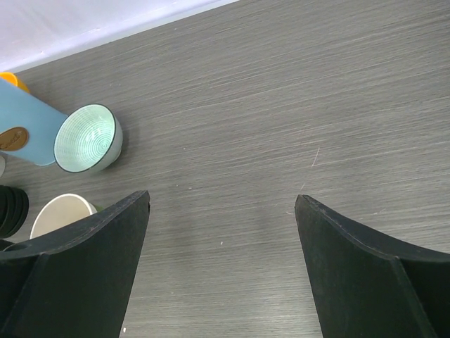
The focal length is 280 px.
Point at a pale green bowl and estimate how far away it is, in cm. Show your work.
Location: (89, 137)
Endpoints: (88, 105), (88, 169)
Apparent span = 169 − 105 = 64 px
True span ≈ 10.1 cm
Distance from the camera = focal length × true span / apparent span = 280 × 10.1 / 64 = 44.2 cm
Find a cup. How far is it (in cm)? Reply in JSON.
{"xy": [67, 208], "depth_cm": 32.0}
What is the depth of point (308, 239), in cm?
12.7
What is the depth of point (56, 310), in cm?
7.0
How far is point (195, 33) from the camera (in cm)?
49.0
